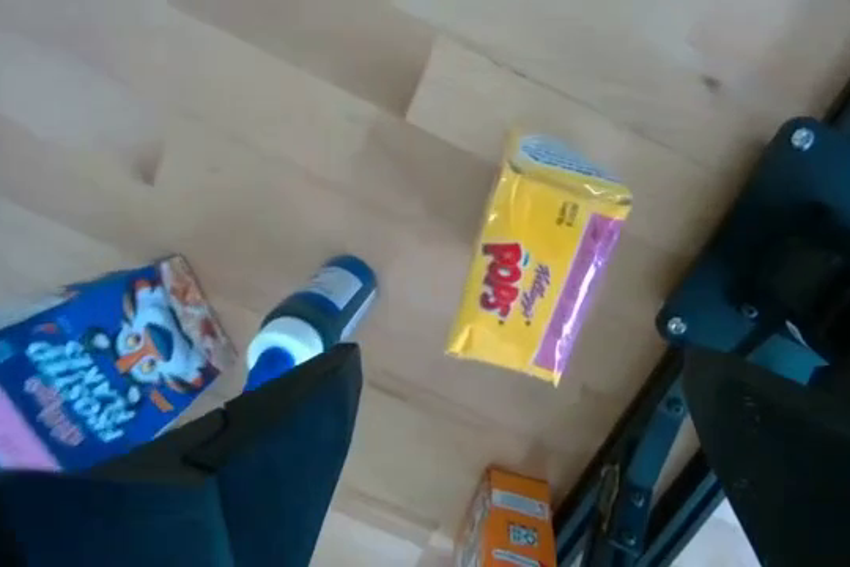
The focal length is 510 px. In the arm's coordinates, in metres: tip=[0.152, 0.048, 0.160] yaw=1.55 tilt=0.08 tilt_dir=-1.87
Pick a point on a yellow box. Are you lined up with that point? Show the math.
Yellow box: at (540, 259)
Where the gripper would land: (526, 286)
Error right in the image: about 0.004 m
Error up in the image: about 0.009 m
Image right, in the arm's axes = (cos(yaw), sin(yaw)) = (cos(1.55), sin(1.55)) = (0.021, 1.000)
Image up, in the arm's axes = (-sin(yaw), cos(yaw)) = (-1.000, 0.021)
Move = error right * image right + error up * image up = 0.004 * (0.021, 1.000) + 0.009 * (-1.000, 0.021) = (-0.009, 0.004) m
Goal = tip + move = (0.152, 0.048) + (-0.009, 0.004) = (0.143, 0.052) m
Distance to move = sqrt((-0.009)^2 + 0.004^2) = 0.010 m
Lined up (within 0.02 m)? 0.010 < 0.02, so yes
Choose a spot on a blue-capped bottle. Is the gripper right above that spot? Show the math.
Blue-capped bottle: at (307, 322)
Where the gripper would land: (526, 286)
Error right in the image: about -0.091 m
Error up in the image: about -0.035 m
Image right, in the arm's axes = (cos(yaw), sin(yaw)) = (cos(1.55), sin(1.55)) = (0.021, 1.000)
Image up, in the arm's axes = (-sin(yaw), cos(yaw)) = (-1.000, 0.021)
Move = error right * image right + error up * image up = -0.091 * (0.021, 1.000) + (-0.035) * (-1.000, 0.021) = (0.033, -0.092) m
Goal = tip + move = (0.152, 0.048) + (0.033, -0.092) = (0.185, -0.044) m
Distance to move = sqrt(0.033^2 + (-0.092)^2) = 0.098 m
Lined up (within 0.02 m)? 0.098 >= 0.02, so no
